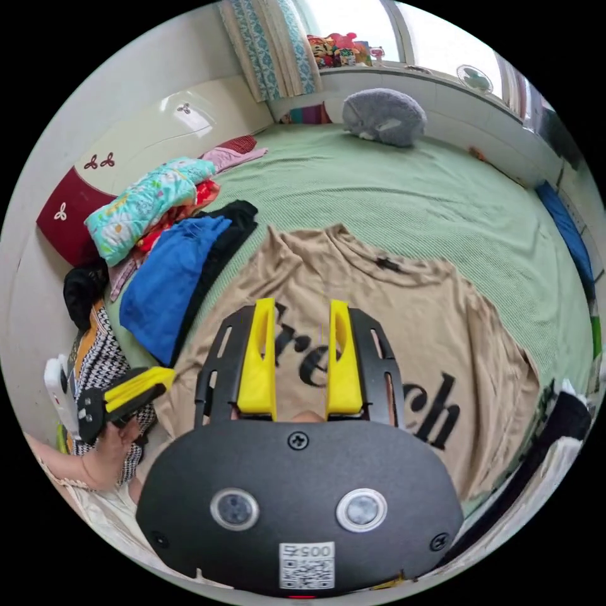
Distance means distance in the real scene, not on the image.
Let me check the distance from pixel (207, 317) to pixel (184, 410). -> 6.8 inches
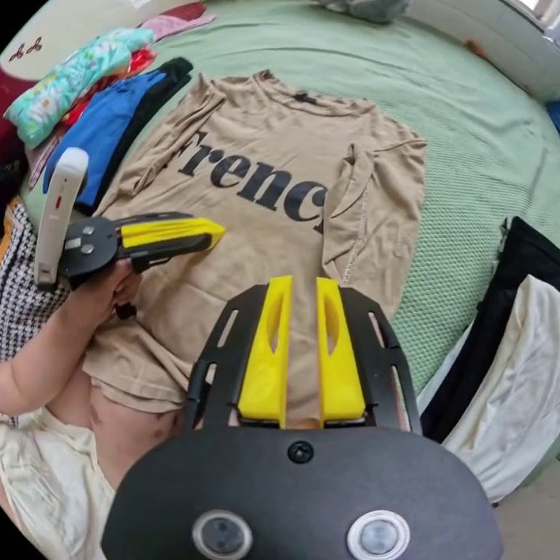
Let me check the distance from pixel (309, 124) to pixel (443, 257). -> 10.8 inches
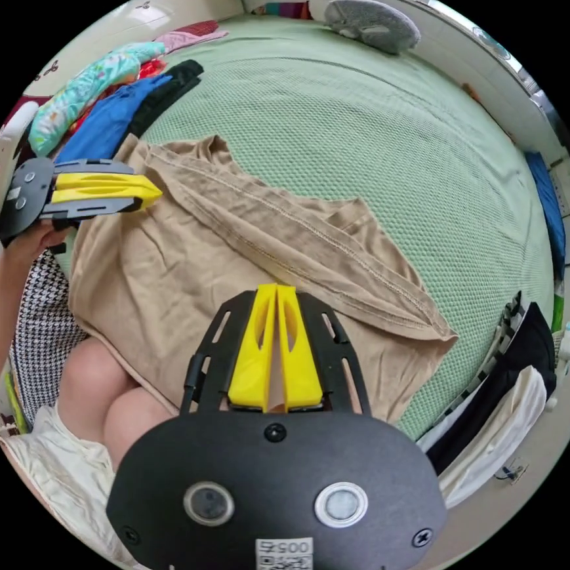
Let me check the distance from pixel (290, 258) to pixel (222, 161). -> 5.9 inches
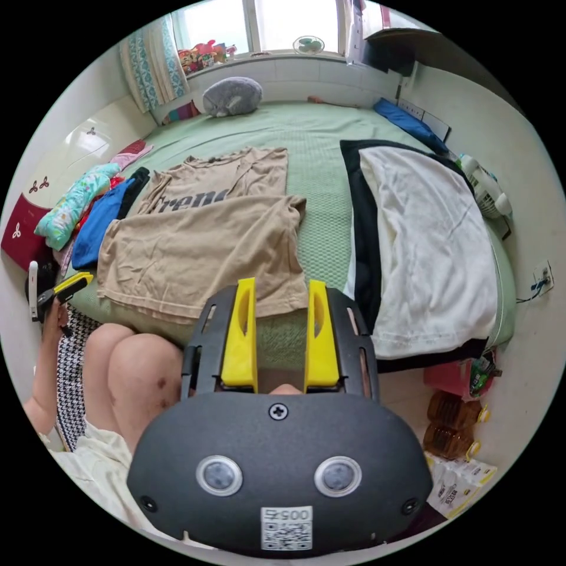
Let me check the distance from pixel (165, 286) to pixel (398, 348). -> 13.0 inches
